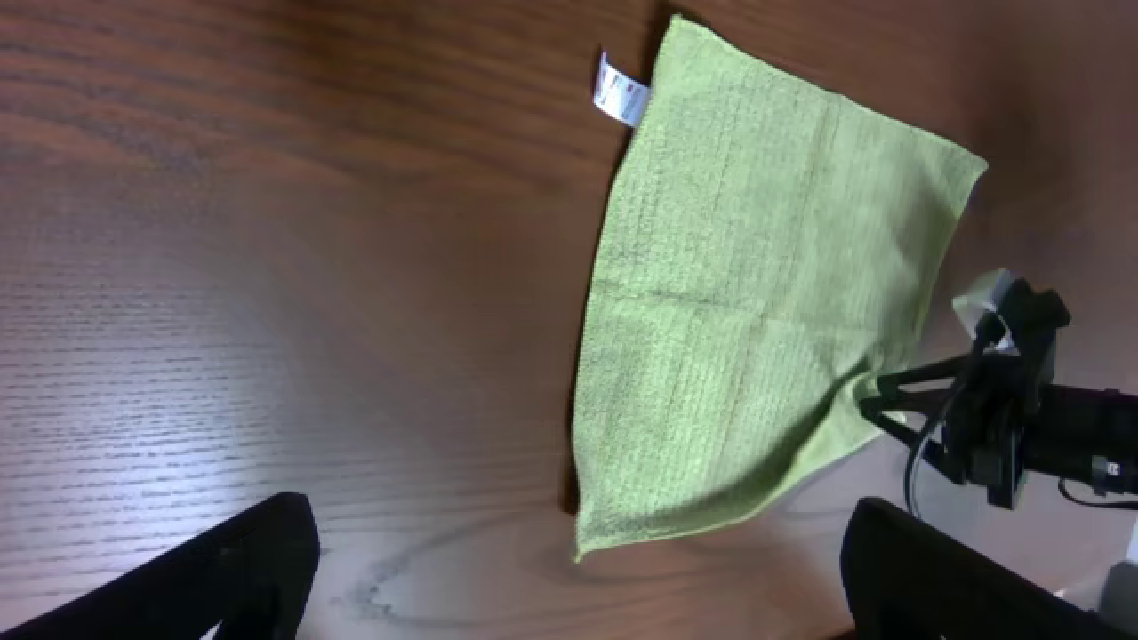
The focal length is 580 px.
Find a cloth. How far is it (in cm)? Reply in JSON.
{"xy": [788, 198], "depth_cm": 37.7}
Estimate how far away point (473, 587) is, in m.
0.33
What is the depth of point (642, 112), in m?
0.31
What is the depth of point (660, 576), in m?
0.40
